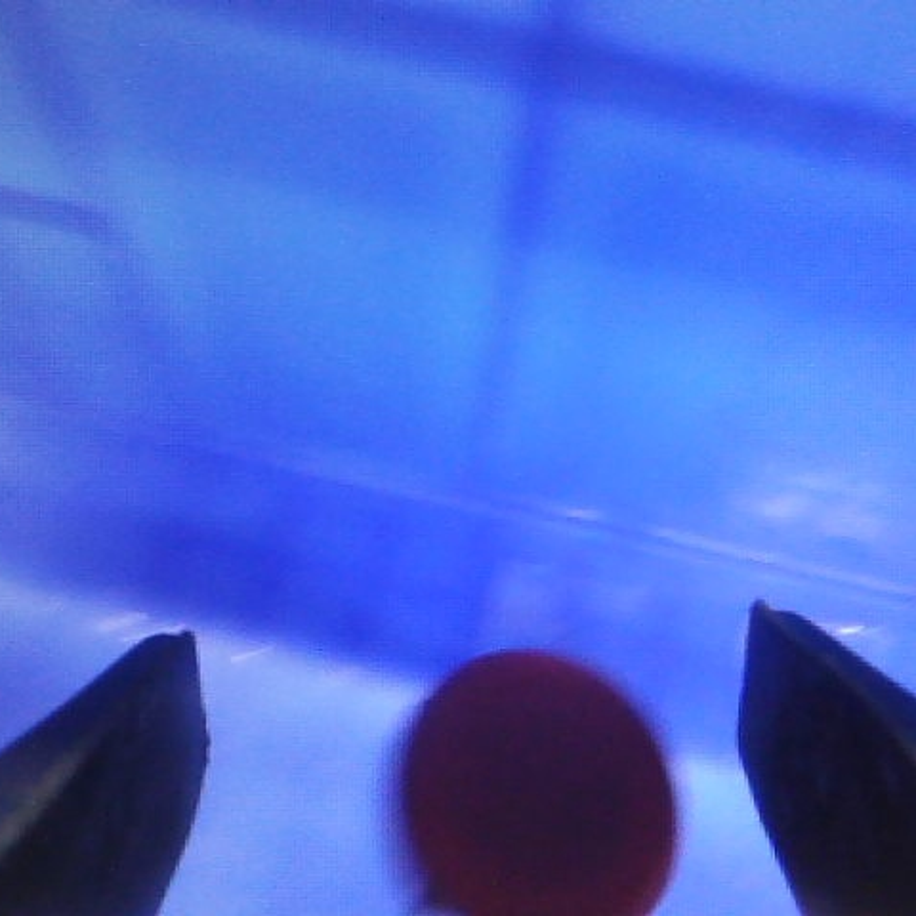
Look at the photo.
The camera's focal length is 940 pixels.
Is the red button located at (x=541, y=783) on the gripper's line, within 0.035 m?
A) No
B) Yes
B) Yes
